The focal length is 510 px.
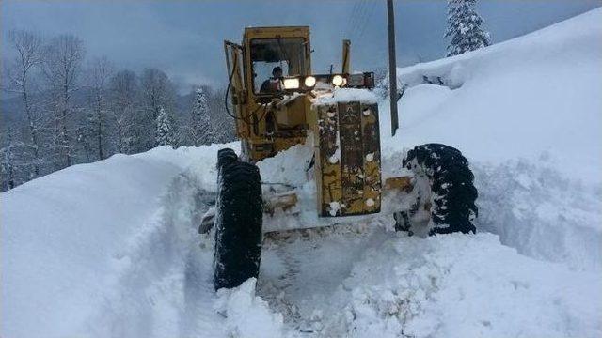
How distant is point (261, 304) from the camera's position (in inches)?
175

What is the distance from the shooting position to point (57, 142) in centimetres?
3747

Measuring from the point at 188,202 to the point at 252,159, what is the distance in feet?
5.62

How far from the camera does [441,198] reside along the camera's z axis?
5.10 metres

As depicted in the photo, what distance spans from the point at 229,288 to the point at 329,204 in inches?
48.4

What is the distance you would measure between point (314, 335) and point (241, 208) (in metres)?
1.35

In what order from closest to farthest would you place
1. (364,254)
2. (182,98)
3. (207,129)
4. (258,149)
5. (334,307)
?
(334,307) < (364,254) < (258,149) < (207,129) < (182,98)

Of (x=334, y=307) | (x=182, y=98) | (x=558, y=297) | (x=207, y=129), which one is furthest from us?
(x=182, y=98)

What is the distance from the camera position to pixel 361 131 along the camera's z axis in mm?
4645

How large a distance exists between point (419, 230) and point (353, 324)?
1944mm

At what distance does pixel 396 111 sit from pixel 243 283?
15476mm

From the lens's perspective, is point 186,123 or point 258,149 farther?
point 186,123

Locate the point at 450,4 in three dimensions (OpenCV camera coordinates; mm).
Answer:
(10660, -11803, 36250)

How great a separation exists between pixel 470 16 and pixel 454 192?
111 feet

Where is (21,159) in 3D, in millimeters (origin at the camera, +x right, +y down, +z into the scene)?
(-19456, -687, 35250)

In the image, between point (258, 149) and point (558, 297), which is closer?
point (558, 297)

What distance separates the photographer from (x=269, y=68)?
8047mm

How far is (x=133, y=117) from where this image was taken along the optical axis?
48.0 meters

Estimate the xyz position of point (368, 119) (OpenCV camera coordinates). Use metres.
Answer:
(0.62, -0.45, 4.65)

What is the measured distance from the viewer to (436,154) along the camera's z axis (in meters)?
5.32

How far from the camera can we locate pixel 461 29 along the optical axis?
116 ft

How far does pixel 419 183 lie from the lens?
18.0ft

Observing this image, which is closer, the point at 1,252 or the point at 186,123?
the point at 1,252
